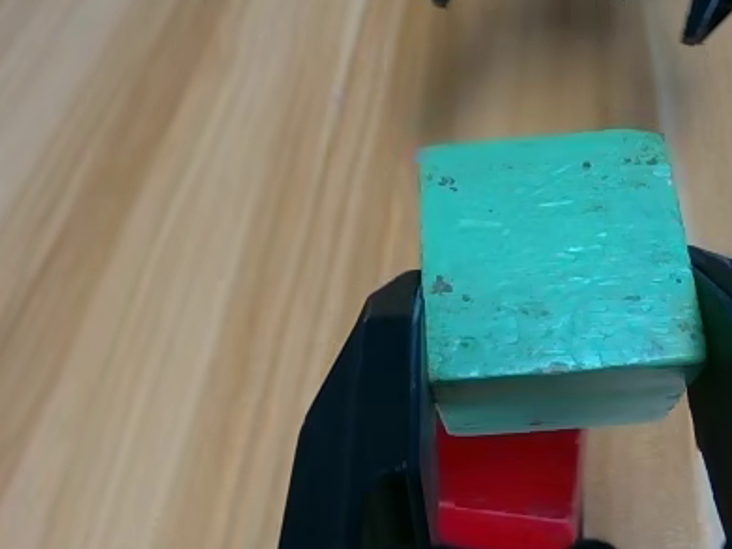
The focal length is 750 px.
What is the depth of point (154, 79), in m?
0.354
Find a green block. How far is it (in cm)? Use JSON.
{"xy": [556, 270], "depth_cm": 10.8}
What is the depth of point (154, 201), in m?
0.306
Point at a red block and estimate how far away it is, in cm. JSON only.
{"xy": [506, 486], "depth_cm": 17.7}
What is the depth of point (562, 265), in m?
0.108
